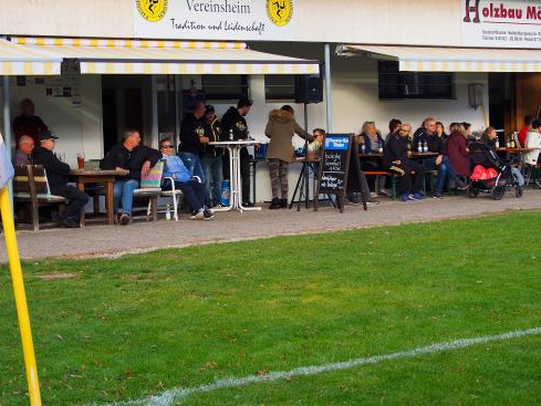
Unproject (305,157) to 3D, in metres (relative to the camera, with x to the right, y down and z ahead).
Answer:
(0.52, -0.67, 16.90)

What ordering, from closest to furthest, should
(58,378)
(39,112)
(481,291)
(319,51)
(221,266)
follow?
(58,378), (481,291), (221,266), (39,112), (319,51)

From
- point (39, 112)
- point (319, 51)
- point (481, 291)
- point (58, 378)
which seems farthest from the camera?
point (319, 51)

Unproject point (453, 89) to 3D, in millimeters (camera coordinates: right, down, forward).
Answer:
(3452, -2156, 21644)

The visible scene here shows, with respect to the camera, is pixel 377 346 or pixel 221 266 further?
pixel 221 266

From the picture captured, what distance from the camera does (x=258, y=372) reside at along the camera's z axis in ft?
21.9

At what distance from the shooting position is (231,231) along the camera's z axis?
13840mm

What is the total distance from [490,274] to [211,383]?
161 inches

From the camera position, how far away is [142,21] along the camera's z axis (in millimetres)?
16015

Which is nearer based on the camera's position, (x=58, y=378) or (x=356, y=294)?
(x=58, y=378)

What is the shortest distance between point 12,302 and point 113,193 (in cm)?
630

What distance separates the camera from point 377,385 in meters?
6.28

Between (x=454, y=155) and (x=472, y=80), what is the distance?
3.80 metres

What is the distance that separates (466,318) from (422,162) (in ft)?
37.3

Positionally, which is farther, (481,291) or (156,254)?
(156,254)

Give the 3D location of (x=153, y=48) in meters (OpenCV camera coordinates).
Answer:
(-1.64, -2.17, 15.96)

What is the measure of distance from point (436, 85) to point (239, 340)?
14715 millimetres

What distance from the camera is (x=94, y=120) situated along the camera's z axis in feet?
54.9

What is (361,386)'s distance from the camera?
627cm

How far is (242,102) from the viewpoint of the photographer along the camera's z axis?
1720 centimetres

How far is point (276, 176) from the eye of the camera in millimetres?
17252

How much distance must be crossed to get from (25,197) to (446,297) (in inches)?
282

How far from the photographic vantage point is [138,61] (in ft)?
47.6
